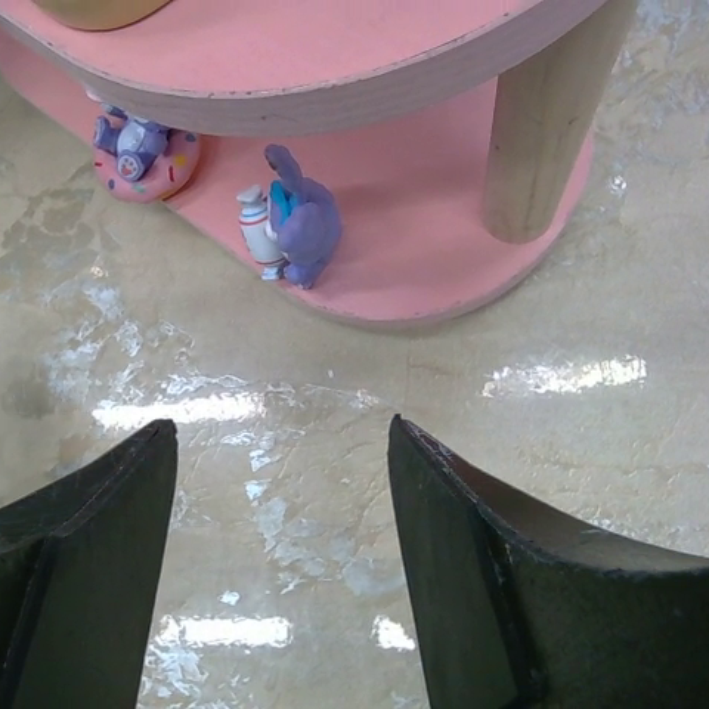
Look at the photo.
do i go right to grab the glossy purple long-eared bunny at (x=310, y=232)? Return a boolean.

true

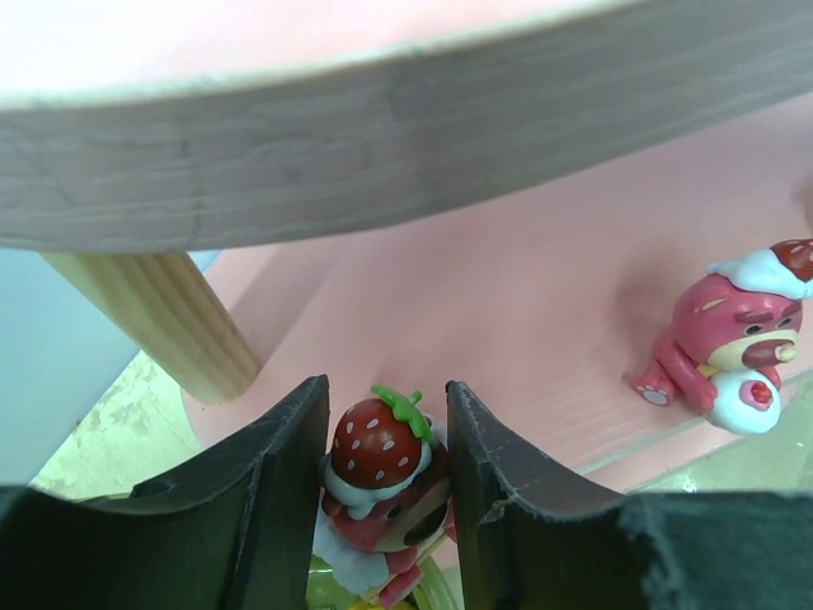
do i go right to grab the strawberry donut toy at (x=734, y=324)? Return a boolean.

true

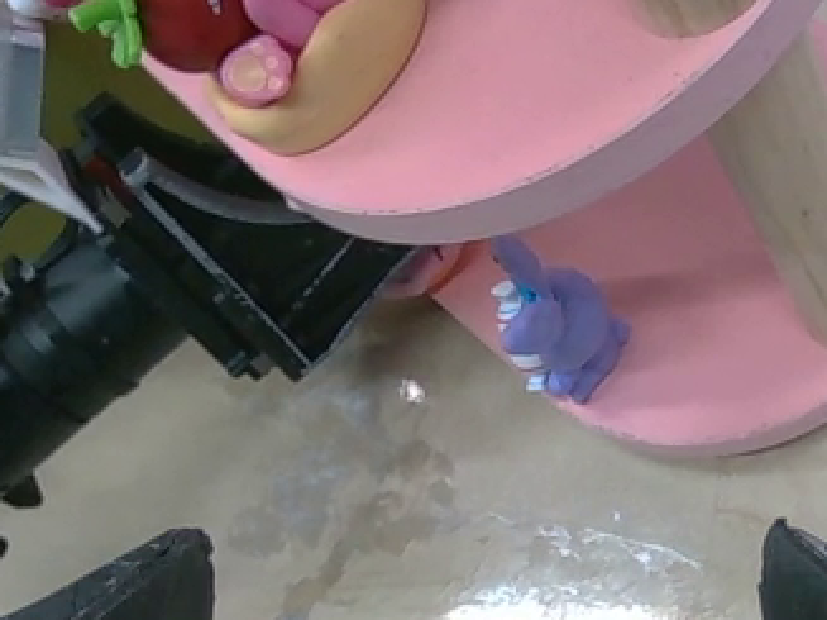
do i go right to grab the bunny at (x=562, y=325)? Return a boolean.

true

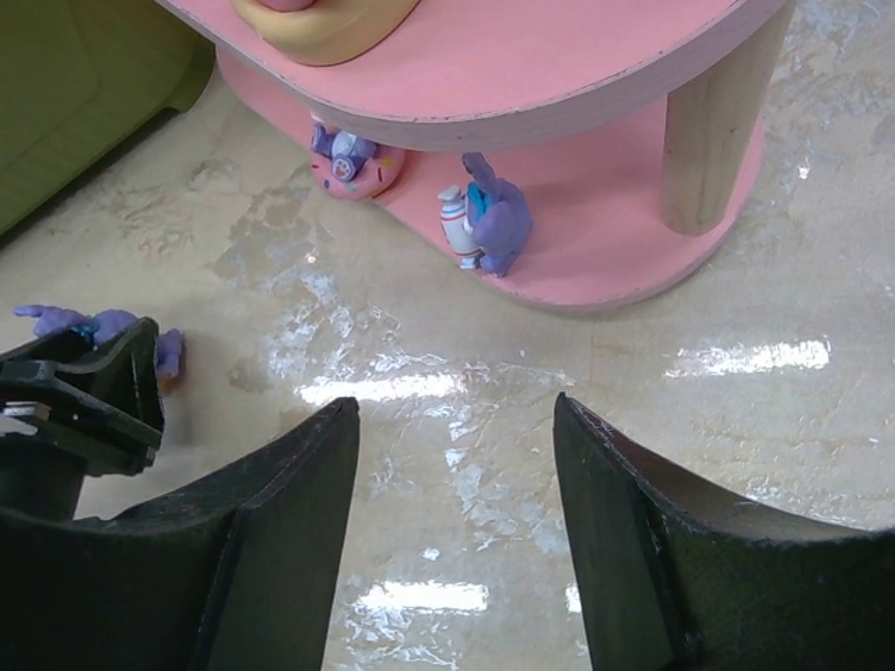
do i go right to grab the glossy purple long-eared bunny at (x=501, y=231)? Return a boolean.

true

